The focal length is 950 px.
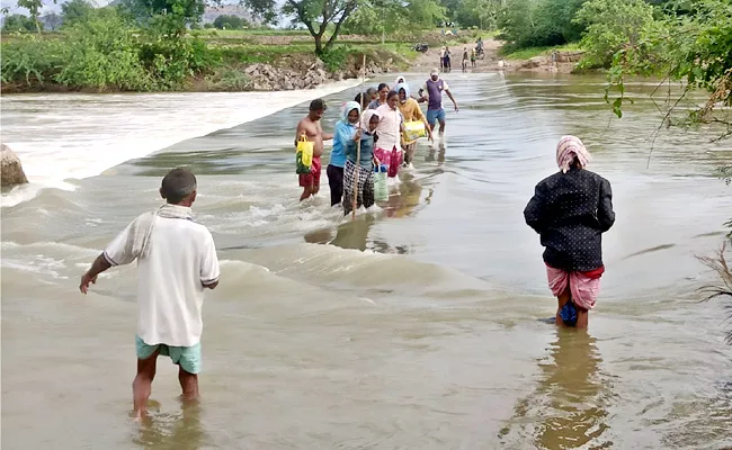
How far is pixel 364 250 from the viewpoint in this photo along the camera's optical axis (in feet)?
33.3

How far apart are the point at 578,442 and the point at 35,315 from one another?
15.5 feet

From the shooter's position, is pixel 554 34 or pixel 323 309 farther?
pixel 554 34

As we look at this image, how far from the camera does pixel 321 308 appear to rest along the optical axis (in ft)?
25.8

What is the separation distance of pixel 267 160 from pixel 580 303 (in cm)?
1241

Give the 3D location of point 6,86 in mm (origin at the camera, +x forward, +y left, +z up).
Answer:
(45625, 17360, 6710)

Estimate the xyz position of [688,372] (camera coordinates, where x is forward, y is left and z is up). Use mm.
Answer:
(5879, -2006, -921)

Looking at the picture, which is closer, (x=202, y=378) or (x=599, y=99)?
(x=202, y=378)

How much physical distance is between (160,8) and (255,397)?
48369 millimetres

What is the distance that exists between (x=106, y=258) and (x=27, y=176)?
12984mm

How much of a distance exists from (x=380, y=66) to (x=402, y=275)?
167 feet

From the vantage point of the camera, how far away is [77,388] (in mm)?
5848

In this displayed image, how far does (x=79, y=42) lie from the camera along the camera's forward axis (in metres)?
47.4

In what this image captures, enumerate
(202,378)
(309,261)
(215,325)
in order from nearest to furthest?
1. (202,378)
2. (215,325)
3. (309,261)

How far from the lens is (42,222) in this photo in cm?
1223

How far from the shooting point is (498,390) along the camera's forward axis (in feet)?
18.6

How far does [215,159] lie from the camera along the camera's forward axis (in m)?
19.0

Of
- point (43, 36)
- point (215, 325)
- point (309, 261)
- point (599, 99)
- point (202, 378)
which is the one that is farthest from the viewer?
point (43, 36)

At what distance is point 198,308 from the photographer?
4922mm

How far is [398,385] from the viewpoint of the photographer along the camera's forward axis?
19.1 feet

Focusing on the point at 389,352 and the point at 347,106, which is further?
the point at 347,106

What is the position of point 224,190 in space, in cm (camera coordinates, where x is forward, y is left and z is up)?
(1460, 218, 53)

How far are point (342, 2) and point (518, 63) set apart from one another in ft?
37.4
